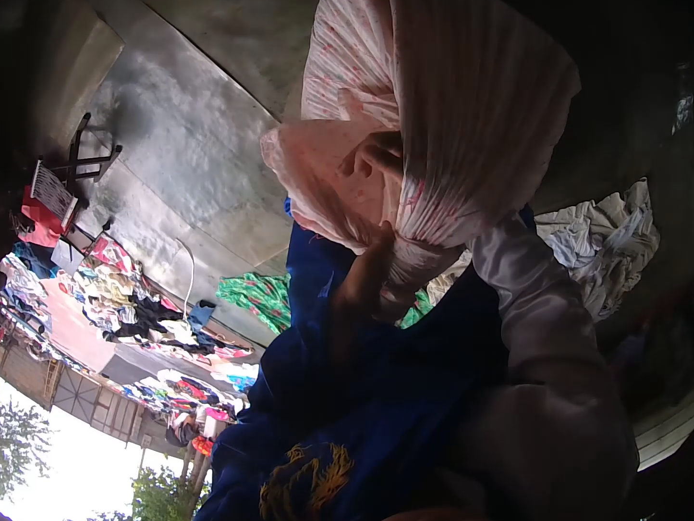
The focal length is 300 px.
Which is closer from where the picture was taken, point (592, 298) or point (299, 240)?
point (299, 240)

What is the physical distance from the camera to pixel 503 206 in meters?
0.343

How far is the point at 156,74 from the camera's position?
66.6 centimetres

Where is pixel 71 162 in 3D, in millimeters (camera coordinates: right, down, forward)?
(-1166, -418, 782)

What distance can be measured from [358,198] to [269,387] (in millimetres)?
323

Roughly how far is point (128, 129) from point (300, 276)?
917 mm

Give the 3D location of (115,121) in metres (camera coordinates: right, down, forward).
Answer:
(-0.908, -0.551, 0.800)

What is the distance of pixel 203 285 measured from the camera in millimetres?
1534

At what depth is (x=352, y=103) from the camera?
500 millimetres

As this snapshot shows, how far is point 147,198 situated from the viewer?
43.07 inches

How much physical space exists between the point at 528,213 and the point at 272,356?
0.844 metres

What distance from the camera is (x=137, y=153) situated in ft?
2.987

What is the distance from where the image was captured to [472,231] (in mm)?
352

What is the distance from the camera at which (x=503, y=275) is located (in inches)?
13.96

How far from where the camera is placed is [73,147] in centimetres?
76.8

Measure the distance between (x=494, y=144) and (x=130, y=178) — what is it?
1336mm

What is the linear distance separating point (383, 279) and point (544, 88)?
447 millimetres

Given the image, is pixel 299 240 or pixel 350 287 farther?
pixel 299 240

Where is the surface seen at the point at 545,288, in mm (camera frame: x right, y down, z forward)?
(270, 38, 332)

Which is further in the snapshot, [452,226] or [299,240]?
[299,240]

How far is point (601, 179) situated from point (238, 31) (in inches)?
55.54

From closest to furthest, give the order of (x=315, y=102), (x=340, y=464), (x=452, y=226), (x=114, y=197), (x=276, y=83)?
(x=340, y=464), (x=452, y=226), (x=315, y=102), (x=276, y=83), (x=114, y=197)

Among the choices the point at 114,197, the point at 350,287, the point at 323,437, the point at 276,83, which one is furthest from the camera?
the point at 114,197
